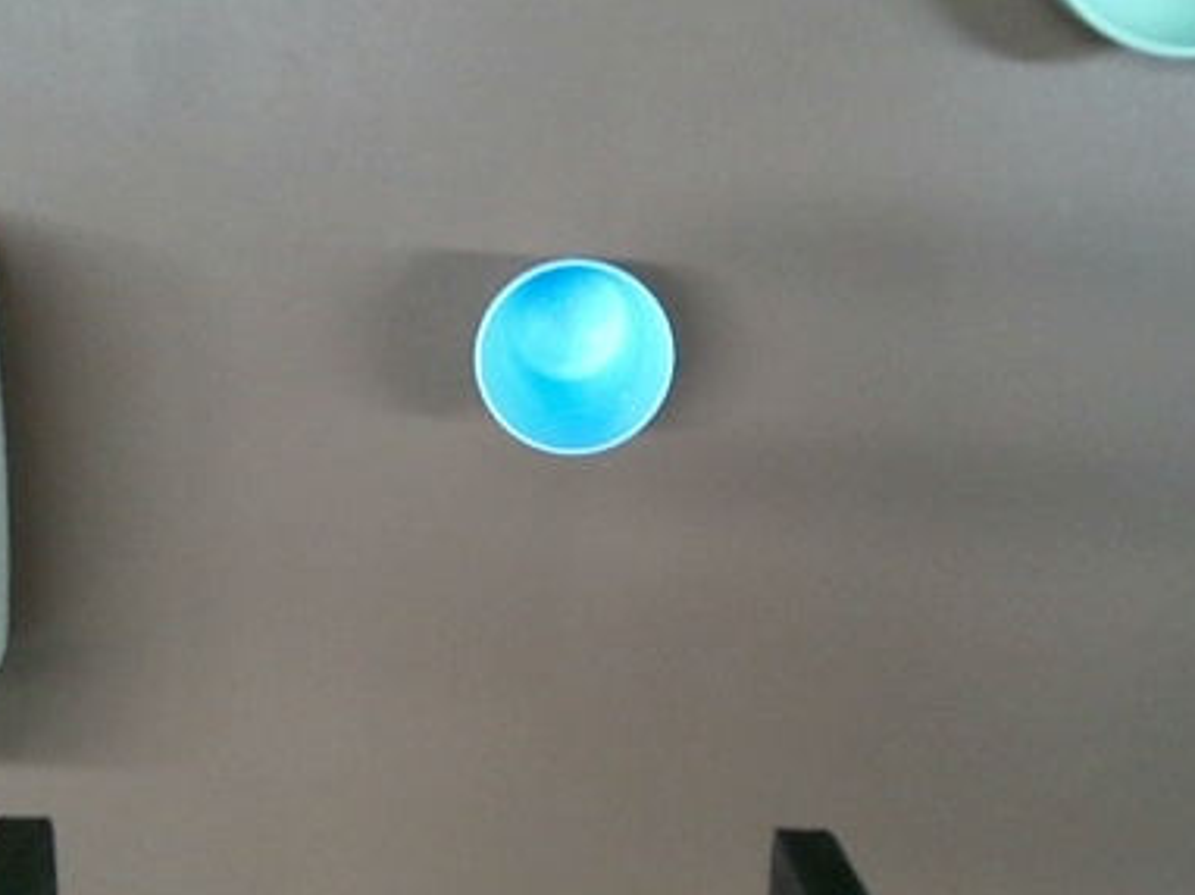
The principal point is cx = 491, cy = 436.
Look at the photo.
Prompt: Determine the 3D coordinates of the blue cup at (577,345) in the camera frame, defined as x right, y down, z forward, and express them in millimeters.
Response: 38, -40, 546

